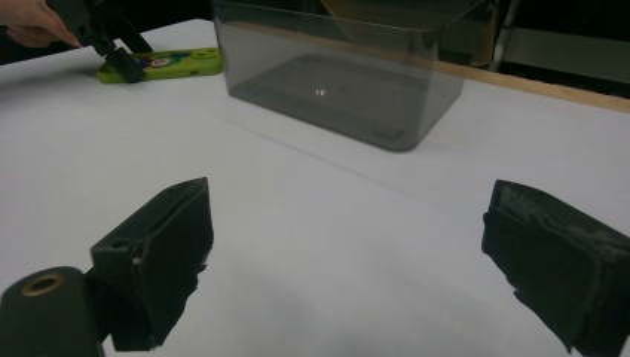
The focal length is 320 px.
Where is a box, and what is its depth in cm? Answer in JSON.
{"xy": [333, 61], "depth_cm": 25.7}
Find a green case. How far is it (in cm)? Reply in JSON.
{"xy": [193, 63], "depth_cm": 41.4}
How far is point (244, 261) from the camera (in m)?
0.190
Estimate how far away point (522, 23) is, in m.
1.359
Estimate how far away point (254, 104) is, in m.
0.344
